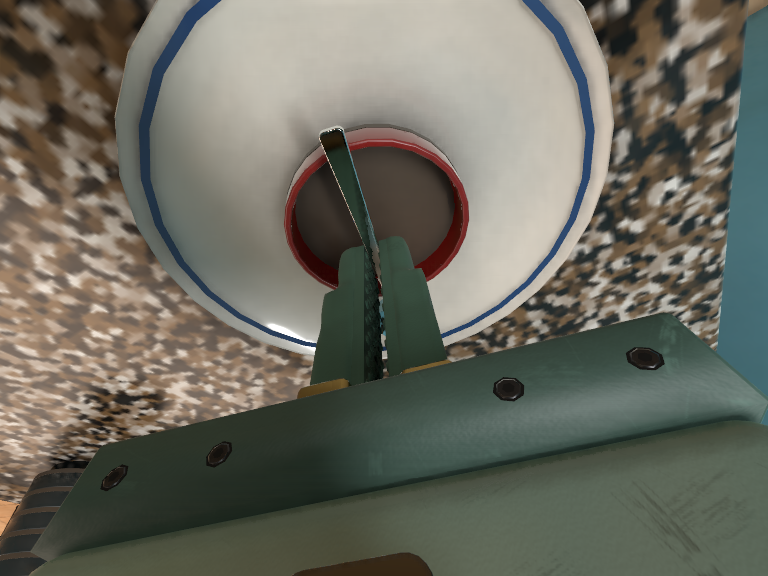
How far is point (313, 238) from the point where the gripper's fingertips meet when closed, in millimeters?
45

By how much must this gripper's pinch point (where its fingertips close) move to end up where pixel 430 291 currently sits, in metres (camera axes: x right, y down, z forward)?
(0.032, 0.013, 0.078)

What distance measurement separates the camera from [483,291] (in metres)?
0.23

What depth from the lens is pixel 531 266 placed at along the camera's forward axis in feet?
0.69

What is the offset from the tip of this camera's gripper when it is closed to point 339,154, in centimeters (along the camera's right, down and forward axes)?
(-1.2, -3.3, -3.4)

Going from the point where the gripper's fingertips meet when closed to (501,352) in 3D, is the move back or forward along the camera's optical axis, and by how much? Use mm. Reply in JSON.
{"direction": "back", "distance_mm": 88}

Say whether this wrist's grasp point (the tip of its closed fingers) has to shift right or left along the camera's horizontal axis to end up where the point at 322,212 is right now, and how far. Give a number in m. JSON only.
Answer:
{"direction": "left", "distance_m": 0.026}

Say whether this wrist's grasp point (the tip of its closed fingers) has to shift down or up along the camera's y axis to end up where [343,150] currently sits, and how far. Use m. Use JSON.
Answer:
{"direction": "up", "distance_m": 0.034}

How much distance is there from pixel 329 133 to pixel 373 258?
5.2 centimetres

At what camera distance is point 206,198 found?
0.561 ft

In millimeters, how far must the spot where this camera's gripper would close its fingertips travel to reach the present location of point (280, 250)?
73

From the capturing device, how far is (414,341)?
0.299 ft

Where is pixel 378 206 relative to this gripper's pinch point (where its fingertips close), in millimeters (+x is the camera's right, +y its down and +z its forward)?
(0, -28, 20)

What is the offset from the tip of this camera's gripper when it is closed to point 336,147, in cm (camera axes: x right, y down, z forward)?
(-1.3, -3.4, -3.6)

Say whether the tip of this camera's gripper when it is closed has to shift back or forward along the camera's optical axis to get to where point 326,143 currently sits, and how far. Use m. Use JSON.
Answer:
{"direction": "back", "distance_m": 0.037}

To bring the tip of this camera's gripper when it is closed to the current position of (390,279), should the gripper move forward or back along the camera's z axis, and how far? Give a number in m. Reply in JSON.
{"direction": "back", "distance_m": 0.033}

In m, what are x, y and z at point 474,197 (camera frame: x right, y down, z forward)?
(0.047, -0.047, 0.189)

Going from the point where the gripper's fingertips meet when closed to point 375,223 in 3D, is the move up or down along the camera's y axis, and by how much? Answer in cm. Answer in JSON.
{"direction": "up", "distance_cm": 2.1}
